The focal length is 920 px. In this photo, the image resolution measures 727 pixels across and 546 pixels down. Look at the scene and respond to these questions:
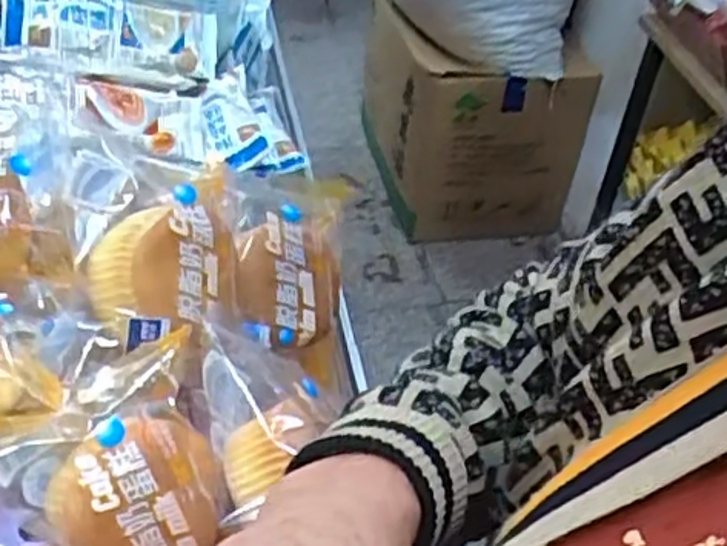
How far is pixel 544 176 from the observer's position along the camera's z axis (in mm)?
1933

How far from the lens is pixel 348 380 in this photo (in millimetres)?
532

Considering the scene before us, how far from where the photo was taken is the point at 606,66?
5.729 ft

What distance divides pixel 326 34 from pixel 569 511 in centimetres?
276.4

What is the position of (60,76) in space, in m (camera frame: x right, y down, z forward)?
(-0.204, -0.133, 0.616)

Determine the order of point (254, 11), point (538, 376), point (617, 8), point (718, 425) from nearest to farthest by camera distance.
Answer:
point (718, 425) → point (538, 376) → point (254, 11) → point (617, 8)

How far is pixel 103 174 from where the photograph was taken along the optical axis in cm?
42.7

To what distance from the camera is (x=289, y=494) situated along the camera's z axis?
290mm

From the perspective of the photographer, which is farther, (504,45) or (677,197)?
(504,45)

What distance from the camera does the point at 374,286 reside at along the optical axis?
189.3 cm

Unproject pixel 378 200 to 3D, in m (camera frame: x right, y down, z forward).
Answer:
(0.034, -0.164, 2.104)

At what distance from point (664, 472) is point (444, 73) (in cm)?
154.5

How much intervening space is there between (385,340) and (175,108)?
1213 millimetres

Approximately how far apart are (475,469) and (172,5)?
0.50 m

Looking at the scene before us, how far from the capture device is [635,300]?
286mm

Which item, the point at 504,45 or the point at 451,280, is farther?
the point at 451,280

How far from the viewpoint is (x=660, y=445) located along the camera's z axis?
0.803ft

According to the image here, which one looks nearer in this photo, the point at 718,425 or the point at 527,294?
the point at 718,425

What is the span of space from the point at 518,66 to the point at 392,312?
53.1 centimetres

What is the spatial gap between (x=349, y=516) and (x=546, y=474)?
7.0 centimetres

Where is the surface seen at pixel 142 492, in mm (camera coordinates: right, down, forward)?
(-88, 88, 359)

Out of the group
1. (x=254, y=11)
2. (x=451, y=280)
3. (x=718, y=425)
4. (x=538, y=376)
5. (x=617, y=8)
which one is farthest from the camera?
(x=451, y=280)

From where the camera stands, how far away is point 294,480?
305 mm
